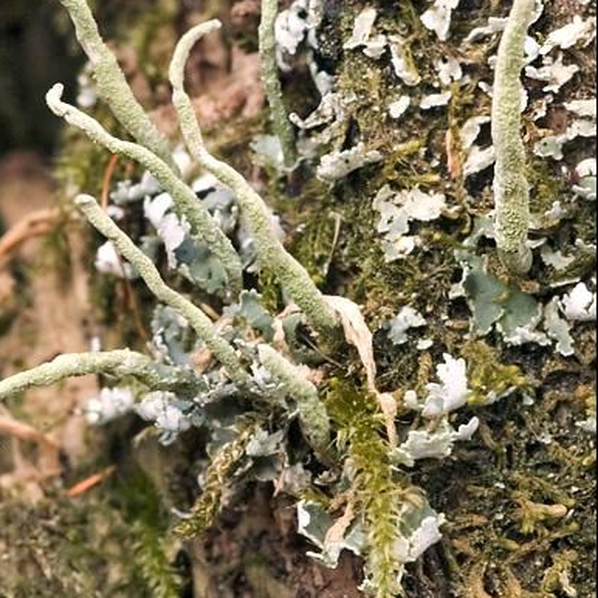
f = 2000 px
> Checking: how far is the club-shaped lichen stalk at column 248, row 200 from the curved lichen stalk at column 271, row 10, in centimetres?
1.6 centimetres
